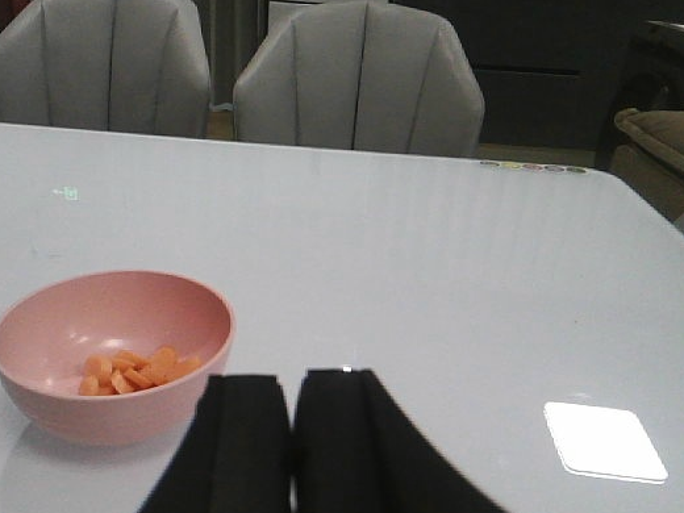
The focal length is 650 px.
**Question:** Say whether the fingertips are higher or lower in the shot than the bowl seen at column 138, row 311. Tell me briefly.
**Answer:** The fingertips are lower in the shot.

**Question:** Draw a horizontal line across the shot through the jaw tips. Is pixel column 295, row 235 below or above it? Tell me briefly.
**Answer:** In the shot, pixel column 295, row 235 is above the jaw tips.

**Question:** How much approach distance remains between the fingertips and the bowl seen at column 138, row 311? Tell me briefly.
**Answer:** Approximately 28.5 cm.

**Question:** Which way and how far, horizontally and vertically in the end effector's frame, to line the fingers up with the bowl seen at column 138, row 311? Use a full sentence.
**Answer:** It's 9.6 cm left and 12.0 cm down in the gripper's frame.

